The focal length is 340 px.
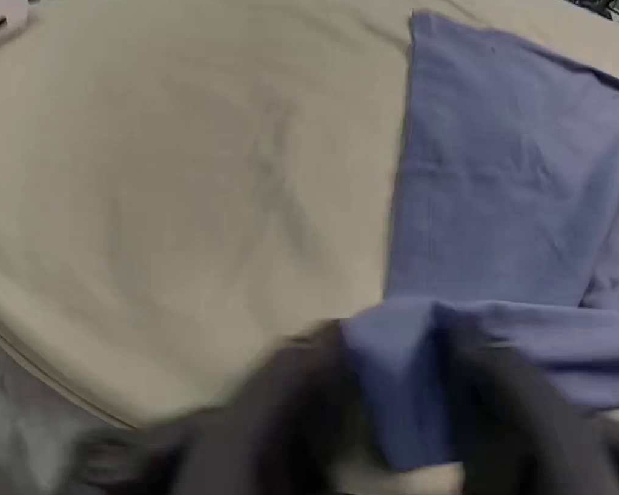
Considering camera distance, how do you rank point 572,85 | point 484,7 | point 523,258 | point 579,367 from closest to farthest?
point 579,367, point 523,258, point 572,85, point 484,7

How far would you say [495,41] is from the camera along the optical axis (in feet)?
0.995

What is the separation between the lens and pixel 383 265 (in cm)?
15.0

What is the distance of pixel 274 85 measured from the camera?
9.04 inches

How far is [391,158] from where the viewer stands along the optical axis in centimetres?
18.8

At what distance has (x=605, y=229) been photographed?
153mm

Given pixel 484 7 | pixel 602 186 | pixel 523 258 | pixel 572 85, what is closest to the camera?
pixel 523 258

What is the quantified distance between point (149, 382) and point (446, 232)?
0.146 metres

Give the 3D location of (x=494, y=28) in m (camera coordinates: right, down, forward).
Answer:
(0.234, -0.286, 0.337)

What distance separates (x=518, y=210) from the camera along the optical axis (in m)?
0.167

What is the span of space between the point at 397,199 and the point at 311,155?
5.5 centimetres

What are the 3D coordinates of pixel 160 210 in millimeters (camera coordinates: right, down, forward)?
(-75, -15, 164)

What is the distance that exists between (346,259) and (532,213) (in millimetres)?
113

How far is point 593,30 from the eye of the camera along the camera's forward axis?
1.464ft

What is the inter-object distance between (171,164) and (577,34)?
0.680 metres

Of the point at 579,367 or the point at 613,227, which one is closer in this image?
the point at 579,367

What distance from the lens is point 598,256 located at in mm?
148

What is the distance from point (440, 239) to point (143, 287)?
137 mm

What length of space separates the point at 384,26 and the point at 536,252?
28.8cm

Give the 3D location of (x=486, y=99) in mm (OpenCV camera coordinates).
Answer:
(138, -116, 227)

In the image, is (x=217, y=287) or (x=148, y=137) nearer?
(x=217, y=287)

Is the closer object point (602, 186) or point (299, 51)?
point (602, 186)

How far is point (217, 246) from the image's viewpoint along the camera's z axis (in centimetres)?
15.5
